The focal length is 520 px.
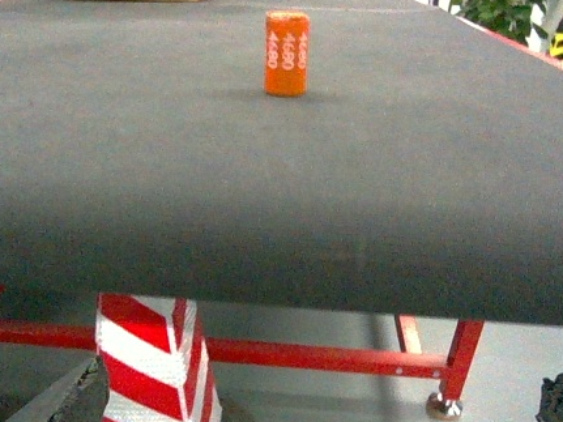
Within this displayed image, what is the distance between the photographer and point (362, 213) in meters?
0.340

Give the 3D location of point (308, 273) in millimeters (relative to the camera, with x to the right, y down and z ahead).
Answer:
(18, 42, 347)

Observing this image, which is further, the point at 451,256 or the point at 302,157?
the point at 302,157

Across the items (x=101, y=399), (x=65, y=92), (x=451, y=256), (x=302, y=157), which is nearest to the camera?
(x=101, y=399)

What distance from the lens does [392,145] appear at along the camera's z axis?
43.4 cm

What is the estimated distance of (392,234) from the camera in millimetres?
336

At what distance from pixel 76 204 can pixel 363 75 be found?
44.3cm

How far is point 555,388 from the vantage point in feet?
0.414

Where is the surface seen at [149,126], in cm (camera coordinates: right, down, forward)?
(-11.8, -7.6, 46.5)

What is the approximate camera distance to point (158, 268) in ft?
1.156

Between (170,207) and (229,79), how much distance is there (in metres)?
0.331

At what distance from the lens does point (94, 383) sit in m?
0.087

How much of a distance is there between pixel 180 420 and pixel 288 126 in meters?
0.564

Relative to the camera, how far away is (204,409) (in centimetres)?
90.8

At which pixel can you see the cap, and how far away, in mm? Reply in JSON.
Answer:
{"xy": [286, 54], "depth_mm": 570}

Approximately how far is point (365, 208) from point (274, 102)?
0.245m

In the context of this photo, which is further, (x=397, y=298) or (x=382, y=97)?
(x=382, y=97)

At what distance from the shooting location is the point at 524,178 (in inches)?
14.61
